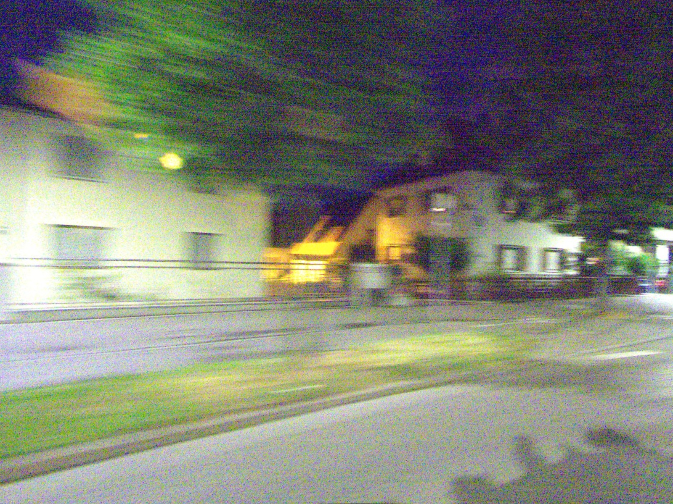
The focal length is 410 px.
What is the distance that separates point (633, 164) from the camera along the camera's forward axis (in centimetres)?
1099

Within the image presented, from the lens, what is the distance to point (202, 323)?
8.39 meters

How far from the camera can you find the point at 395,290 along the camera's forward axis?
12397 mm

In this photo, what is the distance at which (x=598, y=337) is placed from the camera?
26.2 ft

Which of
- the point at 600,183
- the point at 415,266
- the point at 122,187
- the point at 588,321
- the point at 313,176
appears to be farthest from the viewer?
the point at 415,266

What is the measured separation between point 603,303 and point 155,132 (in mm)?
12946

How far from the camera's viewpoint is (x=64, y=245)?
14.3 m

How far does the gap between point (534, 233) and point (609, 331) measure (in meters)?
15.2

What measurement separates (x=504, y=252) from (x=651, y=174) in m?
11.1

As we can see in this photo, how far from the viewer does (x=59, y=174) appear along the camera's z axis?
1408 centimetres

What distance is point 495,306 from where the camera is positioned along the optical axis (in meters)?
12.6

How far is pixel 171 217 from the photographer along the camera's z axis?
52.0ft

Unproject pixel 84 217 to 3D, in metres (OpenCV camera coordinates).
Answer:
(-8.38, -1.09, 14.46)

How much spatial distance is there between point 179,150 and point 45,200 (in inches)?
436

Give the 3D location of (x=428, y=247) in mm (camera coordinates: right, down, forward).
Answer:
(4154, -215, 18369)

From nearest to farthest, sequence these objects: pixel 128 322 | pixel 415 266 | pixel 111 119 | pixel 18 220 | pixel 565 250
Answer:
pixel 111 119
pixel 128 322
pixel 18 220
pixel 415 266
pixel 565 250

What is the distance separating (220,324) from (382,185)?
65.5 ft

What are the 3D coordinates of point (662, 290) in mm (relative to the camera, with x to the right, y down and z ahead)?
(18359, 2093, 22069)

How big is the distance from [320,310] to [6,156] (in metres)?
11.0

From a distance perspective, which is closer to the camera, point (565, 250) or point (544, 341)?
point (544, 341)

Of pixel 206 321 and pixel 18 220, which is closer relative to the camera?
pixel 206 321

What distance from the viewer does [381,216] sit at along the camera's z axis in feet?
90.0
